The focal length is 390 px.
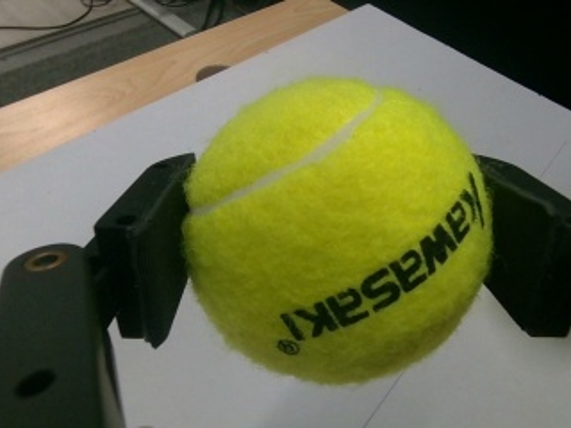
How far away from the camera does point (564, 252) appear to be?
0.075 meters

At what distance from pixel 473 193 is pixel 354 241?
3.1cm

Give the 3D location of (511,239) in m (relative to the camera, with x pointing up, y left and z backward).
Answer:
(-0.006, -0.054, -0.089)

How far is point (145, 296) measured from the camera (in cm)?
8.1

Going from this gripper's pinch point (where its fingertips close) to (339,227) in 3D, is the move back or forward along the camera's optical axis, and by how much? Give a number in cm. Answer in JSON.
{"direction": "back", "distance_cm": 3.5}

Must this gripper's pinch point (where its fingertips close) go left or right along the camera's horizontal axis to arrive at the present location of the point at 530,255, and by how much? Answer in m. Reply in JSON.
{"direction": "right", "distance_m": 0.044}

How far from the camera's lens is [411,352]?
0.268 ft

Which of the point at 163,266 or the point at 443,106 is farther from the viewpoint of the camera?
the point at 443,106

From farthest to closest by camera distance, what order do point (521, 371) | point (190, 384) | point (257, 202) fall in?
1. point (521, 371)
2. point (190, 384)
3. point (257, 202)

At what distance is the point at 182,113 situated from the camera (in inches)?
13.79

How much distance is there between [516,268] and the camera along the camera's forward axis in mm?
87

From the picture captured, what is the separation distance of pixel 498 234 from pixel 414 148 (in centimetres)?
3.7

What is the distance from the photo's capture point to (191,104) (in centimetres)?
35.9

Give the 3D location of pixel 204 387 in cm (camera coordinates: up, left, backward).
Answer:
(-9.6, 4.5, -21.6)

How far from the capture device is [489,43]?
102.3 cm

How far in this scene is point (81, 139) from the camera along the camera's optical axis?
319 millimetres

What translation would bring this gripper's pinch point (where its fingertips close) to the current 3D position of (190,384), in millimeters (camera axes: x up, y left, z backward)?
(-99, 62, -109)

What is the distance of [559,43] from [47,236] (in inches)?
43.18

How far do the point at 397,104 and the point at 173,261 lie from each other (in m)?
0.061

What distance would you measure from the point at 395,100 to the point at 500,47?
1151 mm

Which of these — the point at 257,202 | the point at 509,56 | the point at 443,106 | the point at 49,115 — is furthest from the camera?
the point at 509,56

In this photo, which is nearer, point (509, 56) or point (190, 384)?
point (190, 384)

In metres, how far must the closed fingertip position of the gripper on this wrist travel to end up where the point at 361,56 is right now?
0.388

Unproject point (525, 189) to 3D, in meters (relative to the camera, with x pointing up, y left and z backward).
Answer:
(0.005, -0.055, -0.085)

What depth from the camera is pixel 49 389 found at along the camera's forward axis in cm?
5.0

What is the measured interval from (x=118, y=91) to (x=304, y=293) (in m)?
0.386
